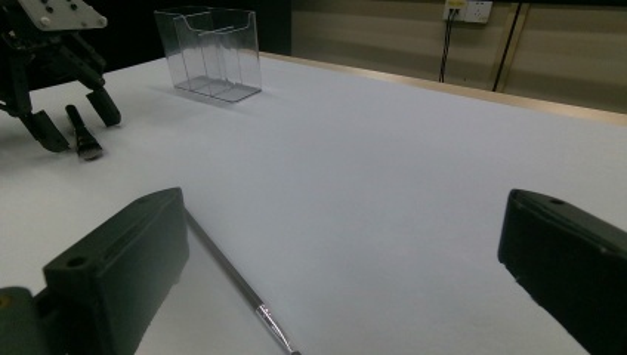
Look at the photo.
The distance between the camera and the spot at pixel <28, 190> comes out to twenty-seven centimetres.
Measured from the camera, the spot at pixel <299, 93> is forty-three centimetres away.
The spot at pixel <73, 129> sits thirty-six centimetres from the camera.
